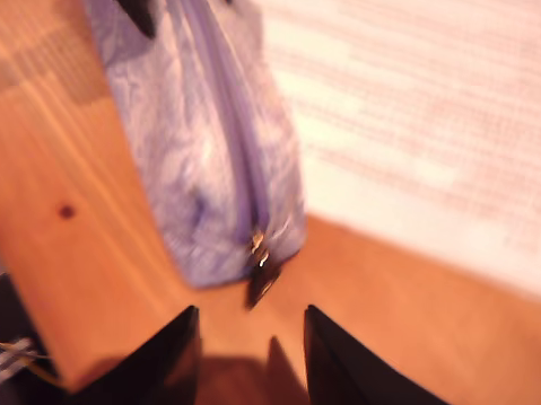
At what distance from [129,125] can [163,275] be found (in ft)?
0.249

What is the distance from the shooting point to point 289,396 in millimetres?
204

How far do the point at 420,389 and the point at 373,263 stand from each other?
141 mm

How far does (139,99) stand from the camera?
22.3 cm

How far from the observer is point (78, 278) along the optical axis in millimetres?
220

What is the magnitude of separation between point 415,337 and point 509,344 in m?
0.039

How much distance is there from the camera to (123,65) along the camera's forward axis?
0.758 ft

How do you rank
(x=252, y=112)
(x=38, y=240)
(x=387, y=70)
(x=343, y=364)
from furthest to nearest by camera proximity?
(x=387, y=70)
(x=38, y=240)
(x=252, y=112)
(x=343, y=364)

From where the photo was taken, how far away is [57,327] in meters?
0.211

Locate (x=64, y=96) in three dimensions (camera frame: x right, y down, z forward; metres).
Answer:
(-0.106, -0.055, 0.260)

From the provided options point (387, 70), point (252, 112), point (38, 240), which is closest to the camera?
point (252, 112)

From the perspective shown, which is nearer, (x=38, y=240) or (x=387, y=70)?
(x=38, y=240)

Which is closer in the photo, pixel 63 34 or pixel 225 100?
pixel 225 100

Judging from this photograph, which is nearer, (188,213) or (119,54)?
(188,213)

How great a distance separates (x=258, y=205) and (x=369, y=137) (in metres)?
0.100

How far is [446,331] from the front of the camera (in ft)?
0.717

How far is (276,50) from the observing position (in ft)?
0.905

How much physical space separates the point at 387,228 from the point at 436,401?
15.4cm

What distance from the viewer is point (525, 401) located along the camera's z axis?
0.684 ft

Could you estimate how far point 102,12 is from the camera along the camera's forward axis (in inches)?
9.32

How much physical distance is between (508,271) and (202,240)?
13.6 centimetres

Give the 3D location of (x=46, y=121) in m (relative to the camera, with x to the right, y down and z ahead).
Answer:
(-0.113, -0.041, 0.254)

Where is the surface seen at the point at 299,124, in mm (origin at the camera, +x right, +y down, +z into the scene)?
(15, -39, 257)
